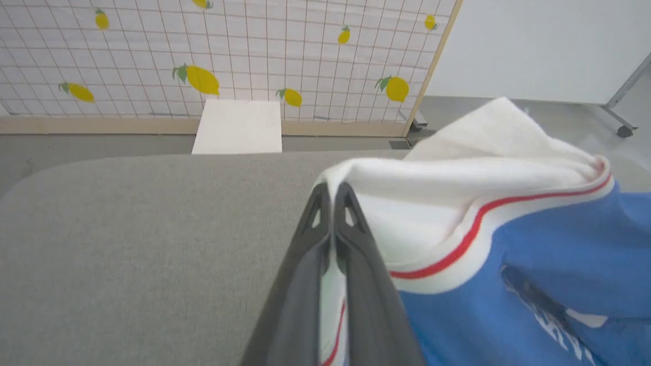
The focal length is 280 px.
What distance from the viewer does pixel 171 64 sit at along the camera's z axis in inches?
28.42

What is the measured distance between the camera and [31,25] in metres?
0.594

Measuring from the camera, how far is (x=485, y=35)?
97.9 centimetres

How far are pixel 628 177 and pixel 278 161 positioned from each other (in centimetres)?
56.2

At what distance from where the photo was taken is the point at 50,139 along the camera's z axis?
2.737 feet

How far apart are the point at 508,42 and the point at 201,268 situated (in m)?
1.265

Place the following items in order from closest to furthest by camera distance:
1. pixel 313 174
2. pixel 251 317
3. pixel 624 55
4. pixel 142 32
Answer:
pixel 251 317 < pixel 313 174 < pixel 142 32 < pixel 624 55

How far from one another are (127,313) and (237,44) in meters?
0.678

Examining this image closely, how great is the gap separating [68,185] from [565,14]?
59.00 inches

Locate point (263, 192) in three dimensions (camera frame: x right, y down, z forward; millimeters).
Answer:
(-78, 11, 348)

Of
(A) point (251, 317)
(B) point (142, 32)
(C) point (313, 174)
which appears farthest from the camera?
(B) point (142, 32)

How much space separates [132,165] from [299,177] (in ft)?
0.736

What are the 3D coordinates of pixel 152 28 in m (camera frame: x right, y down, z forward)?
(-0.427, -0.383, 0.650)

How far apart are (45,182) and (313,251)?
441 mm

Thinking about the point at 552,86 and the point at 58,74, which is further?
the point at 552,86

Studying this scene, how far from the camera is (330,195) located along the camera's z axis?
0.102 m

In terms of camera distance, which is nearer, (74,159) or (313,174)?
(313,174)

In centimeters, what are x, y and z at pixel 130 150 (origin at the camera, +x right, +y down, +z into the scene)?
(-60.4, -10.2, 83.5)

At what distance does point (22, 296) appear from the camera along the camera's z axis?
0.240 m

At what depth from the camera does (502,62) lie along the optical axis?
1.079m

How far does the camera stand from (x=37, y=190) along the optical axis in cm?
32.7

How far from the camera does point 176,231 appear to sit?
0.974ft
